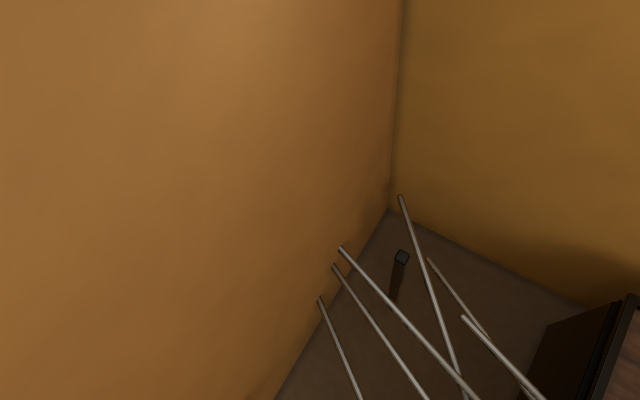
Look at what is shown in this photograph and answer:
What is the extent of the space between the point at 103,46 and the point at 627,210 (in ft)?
5.426

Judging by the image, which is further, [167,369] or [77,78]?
[167,369]

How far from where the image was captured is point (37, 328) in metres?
0.601

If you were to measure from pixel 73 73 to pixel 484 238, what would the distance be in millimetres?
2184

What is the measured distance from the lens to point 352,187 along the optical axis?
173.9 cm

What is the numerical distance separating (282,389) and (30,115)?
7.238 ft

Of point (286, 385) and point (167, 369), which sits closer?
point (167, 369)

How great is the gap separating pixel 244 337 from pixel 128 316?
2.252 feet

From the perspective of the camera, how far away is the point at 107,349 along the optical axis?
2.529ft

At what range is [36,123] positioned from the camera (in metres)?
0.463

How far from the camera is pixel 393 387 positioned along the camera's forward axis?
230.2 cm

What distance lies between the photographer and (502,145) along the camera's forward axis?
61.92 inches

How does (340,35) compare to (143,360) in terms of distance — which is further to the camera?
(340,35)

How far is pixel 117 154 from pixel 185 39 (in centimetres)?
18.0

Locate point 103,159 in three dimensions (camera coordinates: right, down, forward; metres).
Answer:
(-0.280, -0.052, 0.565)

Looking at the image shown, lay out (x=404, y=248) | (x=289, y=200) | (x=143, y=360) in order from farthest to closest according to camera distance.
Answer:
(x=404, y=248)
(x=289, y=200)
(x=143, y=360)

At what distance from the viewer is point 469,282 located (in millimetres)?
2472

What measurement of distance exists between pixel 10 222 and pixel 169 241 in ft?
1.011

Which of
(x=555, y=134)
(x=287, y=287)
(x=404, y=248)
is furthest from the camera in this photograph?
(x=404, y=248)

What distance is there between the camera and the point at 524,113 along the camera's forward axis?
4.522 feet

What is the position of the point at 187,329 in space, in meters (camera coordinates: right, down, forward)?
(-0.308, 0.301, 1.017)

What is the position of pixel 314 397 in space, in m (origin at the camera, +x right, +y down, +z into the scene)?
(-0.029, 1.049, 2.325)

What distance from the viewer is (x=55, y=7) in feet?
1.396
